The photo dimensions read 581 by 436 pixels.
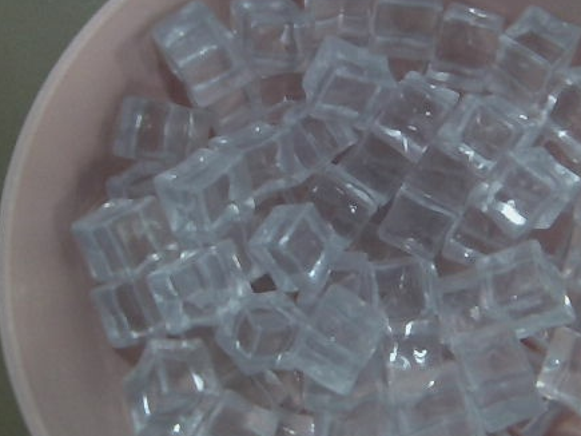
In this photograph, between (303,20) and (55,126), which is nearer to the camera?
(55,126)

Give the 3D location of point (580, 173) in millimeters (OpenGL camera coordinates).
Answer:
(93, 14, -195)

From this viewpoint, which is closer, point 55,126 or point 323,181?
point 55,126

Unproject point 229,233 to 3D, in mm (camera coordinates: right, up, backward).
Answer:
(-20, -5, -205)

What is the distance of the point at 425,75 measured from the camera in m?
0.21

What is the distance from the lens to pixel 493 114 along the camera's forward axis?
7.83 inches

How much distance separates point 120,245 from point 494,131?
0.12 m

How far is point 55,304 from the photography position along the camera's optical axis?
182mm

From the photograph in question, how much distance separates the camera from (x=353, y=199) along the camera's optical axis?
210 millimetres

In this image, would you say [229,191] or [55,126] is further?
[229,191]

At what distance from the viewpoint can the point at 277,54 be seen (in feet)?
0.67

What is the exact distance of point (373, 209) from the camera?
0.690ft

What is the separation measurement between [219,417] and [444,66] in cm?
13.5

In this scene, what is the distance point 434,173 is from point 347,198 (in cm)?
3.0

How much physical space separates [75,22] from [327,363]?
0.20 metres

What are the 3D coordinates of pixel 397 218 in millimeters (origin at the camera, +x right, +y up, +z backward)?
(36, 0, -210)

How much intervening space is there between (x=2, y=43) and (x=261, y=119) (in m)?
0.15

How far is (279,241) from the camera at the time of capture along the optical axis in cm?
20.5

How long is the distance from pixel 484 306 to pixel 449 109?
6.6 centimetres

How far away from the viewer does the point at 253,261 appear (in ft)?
0.68

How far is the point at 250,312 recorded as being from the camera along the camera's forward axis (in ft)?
0.66
